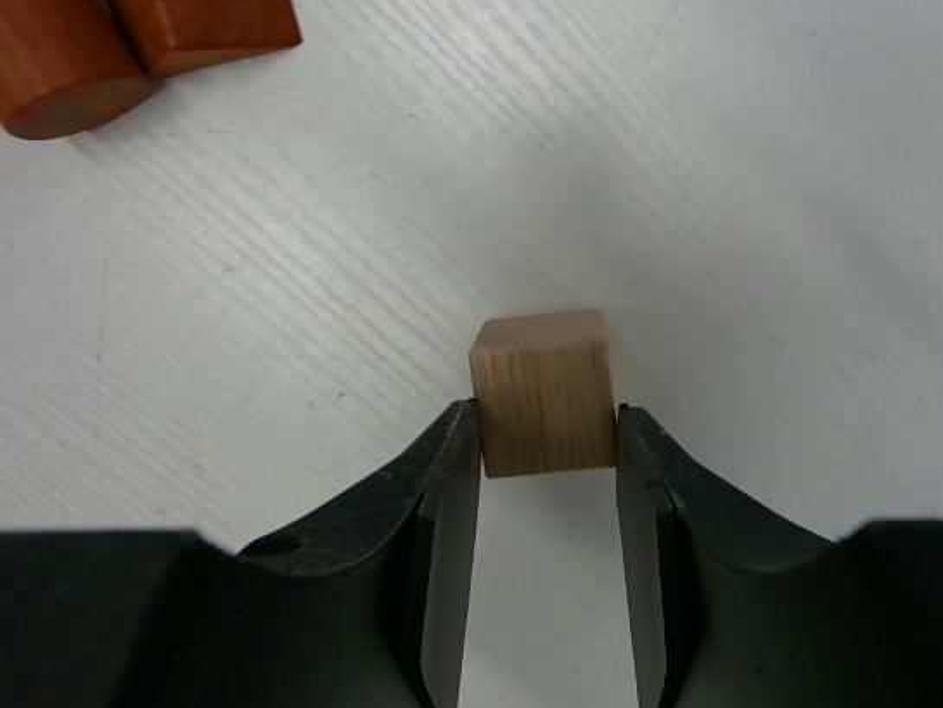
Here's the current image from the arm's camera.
gripper opening for the light tan cube	0.028m
distance from camera to the light tan cube	0.143m
